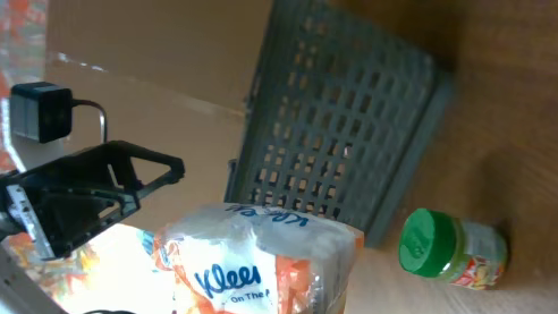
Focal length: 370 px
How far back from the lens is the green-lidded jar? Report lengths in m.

0.336 meters.

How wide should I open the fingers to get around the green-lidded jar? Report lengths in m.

0.059 meters.

